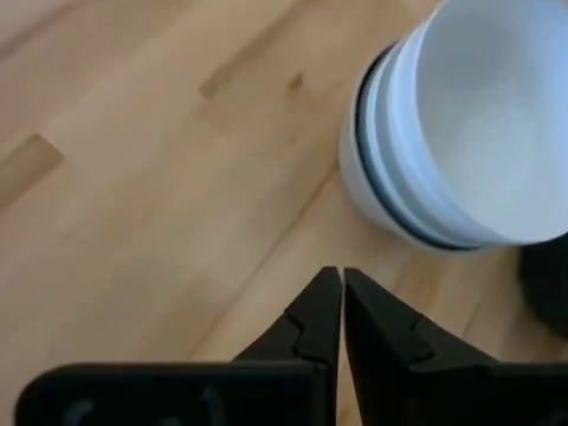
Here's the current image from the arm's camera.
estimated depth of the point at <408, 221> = 23.4 centimetres.
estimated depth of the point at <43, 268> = 23.7 centimetres.
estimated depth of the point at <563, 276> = 31.8 centimetres.
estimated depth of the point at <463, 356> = 5.7 centimetres.
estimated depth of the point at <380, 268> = 32.0 centimetres.
